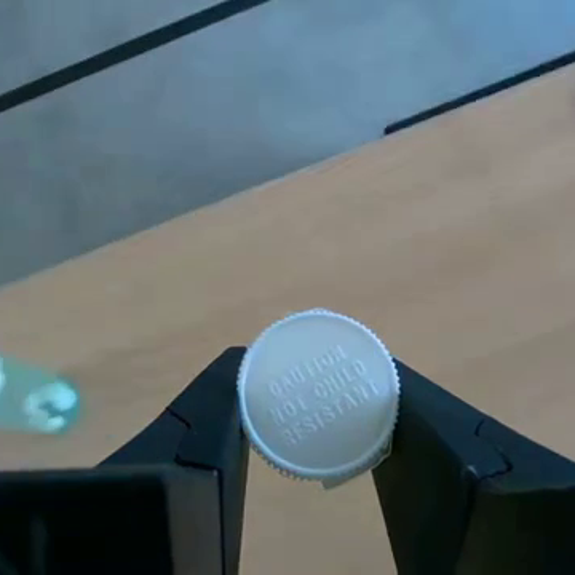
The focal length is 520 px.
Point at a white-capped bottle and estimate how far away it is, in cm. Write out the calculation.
Pixel: (318, 396)
Opposite edges: (295, 476), (340, 314)
Span in pixels = √((340 - 295)² + (476 - 314)²) = 168 px
Physical span ≈ 2.7 cm
Depth = focal length × physical span / span in pixels = 520 × 2.7 / 168 = 8.4 cm
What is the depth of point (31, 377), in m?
0.182
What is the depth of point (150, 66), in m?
1.607
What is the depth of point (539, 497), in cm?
4.9
